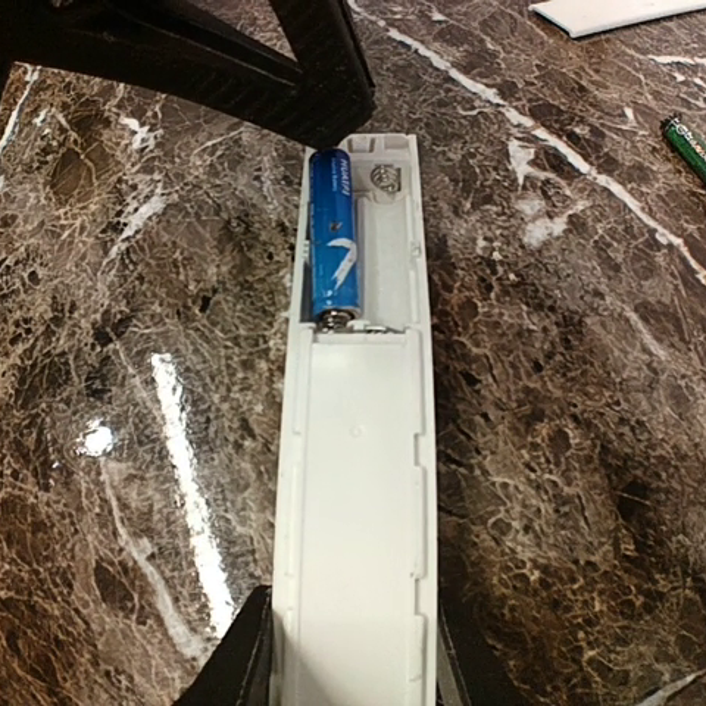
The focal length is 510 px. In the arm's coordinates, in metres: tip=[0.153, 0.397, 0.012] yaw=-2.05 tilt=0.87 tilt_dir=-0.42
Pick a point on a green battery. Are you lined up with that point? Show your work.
Green battery: at (684, 140)
Where the gripper would land, going straight down: (354, 610)
Gap right in the image ≈ 0.114 m
Gap up in the image ≈ 0.131 m
Image right, in the arm's axes = (cos(yaw), sin(yaw)) = (cos(-2.05), sin(-2.05)) = (-0.461, -0.887)
Image up, in the arm's axes = (-sin(yaw), cos(yaw)) = (0.887, -0.461)
Move = gap right · image right + gap up · image up = 0.114 · (-0.461, -0.887) + 0.131 · (0.887, -0.461) = (0.064, -0.162) m
Target = tip + move = (0.153, 0.397) + (0.064, -0.162) = (0.217, 0.235) m
Distance to move = √(0.064² + (-0.162)²) = 0.174 m
Lined up (within 0.02 m)? 0.174 ≥ 0.02, so no
